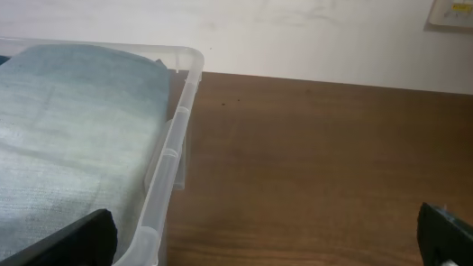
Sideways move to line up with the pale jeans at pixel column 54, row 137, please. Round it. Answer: 0.14 m left
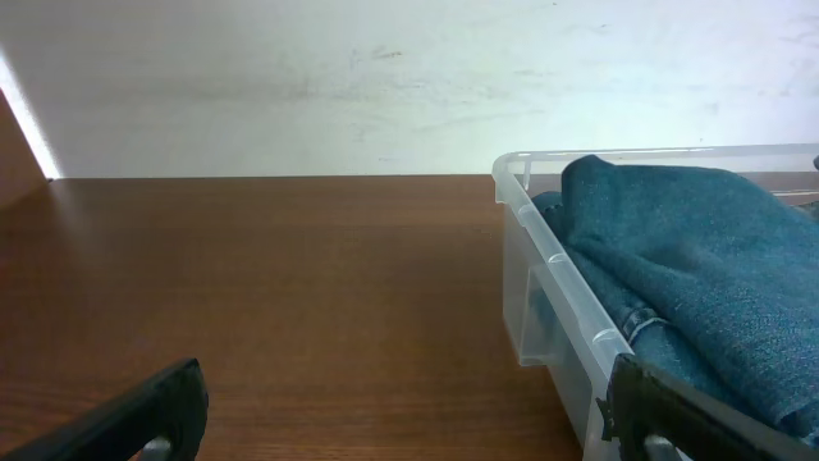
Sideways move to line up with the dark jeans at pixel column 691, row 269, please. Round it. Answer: 0.13 m right
